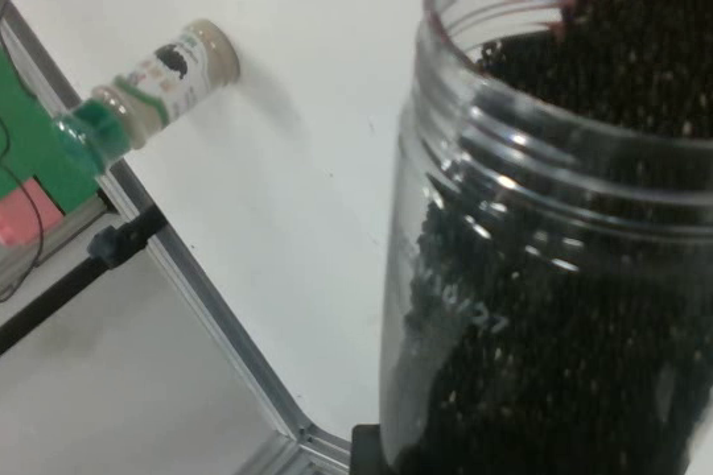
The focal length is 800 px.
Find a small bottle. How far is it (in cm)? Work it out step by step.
Location: (126, 111)
Opposite edges: (69, 151), (229, 42)
Apparent size = sqrt((229 - 69)^2 + (151 - 42)^2) = 194 px
Actual size: about 10.8 cm
Depth = focal length * actual size / apparent size = 800 * 10.8 / 194 = 44.5 cm
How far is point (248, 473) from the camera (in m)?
1.100
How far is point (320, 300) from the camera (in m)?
0.611
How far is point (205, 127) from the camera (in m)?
0.539
